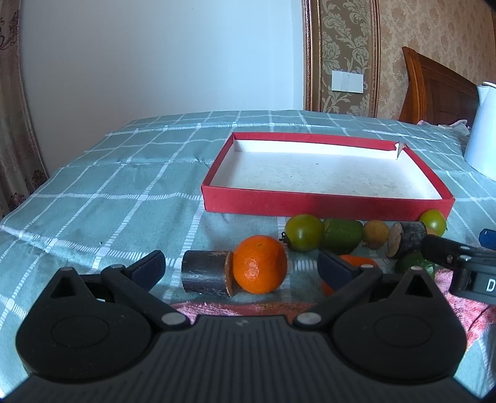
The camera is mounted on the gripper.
Prompt: Considering only width, is the orange at [259, 259] too wide to pass between fingers opened to 20 mm?
Response: yes

Prompt: Measured from the camera, is the red box at [260, 174] closer or farther than the orange at [259, 259]?
Response: farther

Prompt: Relative to the photo, should the red box at [260, 174] be pushed down or up so it arrives at the orange at [259, 259]?
Response: down

